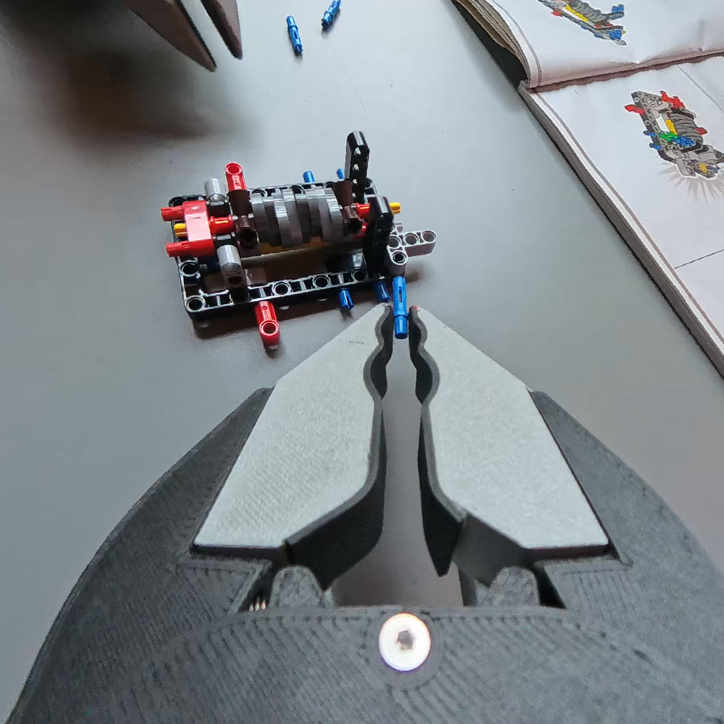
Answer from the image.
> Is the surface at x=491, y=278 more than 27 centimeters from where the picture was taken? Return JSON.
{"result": false}
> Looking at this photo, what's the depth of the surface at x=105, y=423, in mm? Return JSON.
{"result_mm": 160}
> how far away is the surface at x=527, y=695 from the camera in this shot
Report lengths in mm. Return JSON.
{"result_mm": 45}
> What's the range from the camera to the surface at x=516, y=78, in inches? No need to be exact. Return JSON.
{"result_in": 9}
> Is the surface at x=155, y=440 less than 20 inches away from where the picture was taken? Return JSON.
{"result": true}
